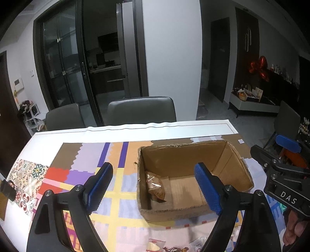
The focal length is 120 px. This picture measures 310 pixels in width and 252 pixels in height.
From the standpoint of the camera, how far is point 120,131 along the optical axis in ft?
1.890

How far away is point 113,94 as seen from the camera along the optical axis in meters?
3.042

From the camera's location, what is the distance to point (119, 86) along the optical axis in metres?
3.036

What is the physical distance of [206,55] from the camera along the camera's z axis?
2.594m

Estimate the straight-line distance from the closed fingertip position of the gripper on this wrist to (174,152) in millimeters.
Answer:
159

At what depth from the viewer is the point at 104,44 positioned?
246.2 cm

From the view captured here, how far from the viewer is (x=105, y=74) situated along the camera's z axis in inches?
111.09

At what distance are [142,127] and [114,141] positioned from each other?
0.158m

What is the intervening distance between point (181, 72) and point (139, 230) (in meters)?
1.305

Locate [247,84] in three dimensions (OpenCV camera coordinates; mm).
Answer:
(1963, -989, 1778)

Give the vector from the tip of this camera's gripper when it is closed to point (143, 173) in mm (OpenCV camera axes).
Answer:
(-23, 65, 142)

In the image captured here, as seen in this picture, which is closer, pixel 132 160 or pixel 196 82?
pixel 132 160

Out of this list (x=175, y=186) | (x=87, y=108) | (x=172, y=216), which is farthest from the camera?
(x=87, y=108)

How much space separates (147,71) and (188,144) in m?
1.082

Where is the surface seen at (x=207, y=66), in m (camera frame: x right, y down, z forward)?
(1.535, -1.874, 2.785)

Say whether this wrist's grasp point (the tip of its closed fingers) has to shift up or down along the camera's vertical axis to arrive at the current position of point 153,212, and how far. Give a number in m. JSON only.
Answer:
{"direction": "down", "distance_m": 0.091}

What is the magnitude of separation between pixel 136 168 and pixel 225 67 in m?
2.816

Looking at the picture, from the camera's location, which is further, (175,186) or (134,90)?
(134,90)

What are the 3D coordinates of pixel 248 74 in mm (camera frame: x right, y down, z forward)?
(1943, -1165, 1638)

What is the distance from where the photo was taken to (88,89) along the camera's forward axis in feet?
4.201

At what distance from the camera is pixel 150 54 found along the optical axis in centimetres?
100.9

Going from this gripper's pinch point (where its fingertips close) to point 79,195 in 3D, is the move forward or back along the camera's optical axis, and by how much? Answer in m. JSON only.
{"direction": "back", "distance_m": 0.069}

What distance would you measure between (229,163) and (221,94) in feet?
9.242

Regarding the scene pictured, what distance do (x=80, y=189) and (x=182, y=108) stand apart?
4.703 ft

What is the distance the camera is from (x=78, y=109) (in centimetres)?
67.6

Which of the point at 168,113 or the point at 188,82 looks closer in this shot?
the point at 168,113

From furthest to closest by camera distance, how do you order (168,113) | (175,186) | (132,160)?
(168,113), (132,160), (175,186)
